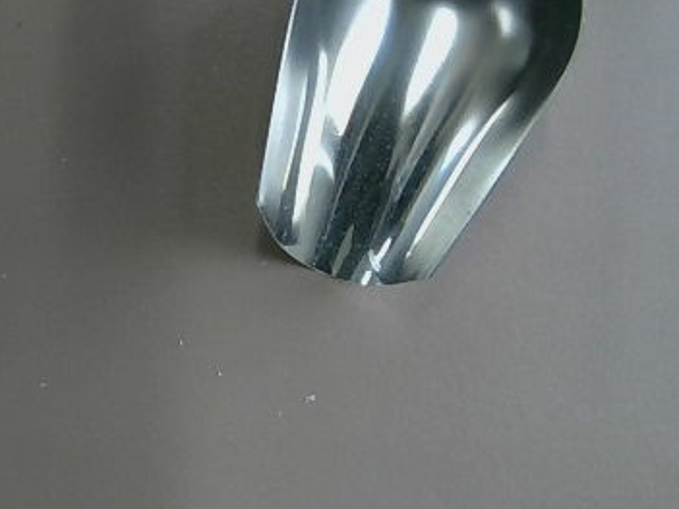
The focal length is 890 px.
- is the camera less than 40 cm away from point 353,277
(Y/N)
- Y
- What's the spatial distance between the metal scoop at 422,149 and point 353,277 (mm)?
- Somewhere around 53 mm.
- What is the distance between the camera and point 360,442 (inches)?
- It's about 13.4 in away.
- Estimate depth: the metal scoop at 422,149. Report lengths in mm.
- About 323 mm.
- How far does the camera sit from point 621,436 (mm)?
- 350 mm.
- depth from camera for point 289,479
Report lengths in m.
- Point 289,479 sits about 0.337 m away.
